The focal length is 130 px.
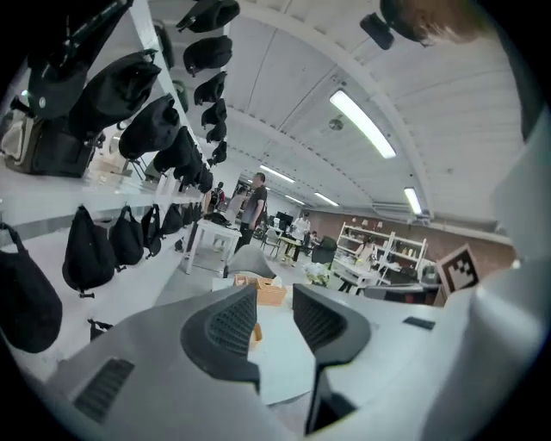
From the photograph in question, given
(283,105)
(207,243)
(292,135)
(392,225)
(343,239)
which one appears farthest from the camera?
(343,239)

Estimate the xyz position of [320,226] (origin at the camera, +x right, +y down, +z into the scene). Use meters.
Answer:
(2.213, 0.311, 6.003)

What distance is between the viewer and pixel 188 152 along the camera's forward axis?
51.2 centimetres

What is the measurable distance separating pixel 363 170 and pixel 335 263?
7.435 feet

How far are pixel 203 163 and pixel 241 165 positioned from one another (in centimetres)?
420.5

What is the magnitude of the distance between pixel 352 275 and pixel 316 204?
371.1 cm

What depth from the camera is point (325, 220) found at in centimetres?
592.2

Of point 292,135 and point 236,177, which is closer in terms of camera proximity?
point 292,135

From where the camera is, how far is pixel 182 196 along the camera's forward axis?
39.84 inches

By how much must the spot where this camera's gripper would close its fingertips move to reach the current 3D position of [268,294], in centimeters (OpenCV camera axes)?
(-4.3, 36.6, 57.1)

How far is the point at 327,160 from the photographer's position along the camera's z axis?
115.08 inches

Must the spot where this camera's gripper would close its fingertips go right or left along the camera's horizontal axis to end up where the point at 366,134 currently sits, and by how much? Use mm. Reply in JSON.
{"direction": "right", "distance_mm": 1204}

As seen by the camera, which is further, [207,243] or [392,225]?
[392,225]

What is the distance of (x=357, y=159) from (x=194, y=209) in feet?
10.255

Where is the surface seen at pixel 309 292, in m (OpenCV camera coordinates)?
(0.026, 0.054, 0.088)

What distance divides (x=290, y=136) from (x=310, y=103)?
1.057m

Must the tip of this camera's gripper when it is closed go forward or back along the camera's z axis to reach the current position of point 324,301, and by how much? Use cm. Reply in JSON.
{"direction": "back", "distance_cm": 4.0}

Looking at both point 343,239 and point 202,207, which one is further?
point 343,239

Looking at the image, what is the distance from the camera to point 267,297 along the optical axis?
684mm

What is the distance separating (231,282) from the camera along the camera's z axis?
0.769 m

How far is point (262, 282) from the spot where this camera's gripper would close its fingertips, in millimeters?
700

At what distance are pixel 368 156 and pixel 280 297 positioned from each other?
112.89 inches

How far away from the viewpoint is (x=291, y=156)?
3.372m

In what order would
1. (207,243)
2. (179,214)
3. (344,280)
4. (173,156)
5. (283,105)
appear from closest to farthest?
(173,156) → (179,214) → (344,280) → (283,105) → (207,243)

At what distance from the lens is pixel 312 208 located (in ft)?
17.929

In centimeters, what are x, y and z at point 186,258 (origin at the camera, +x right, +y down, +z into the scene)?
(-145.8, 63.8, 187.4)

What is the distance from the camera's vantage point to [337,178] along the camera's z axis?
3.223 metres
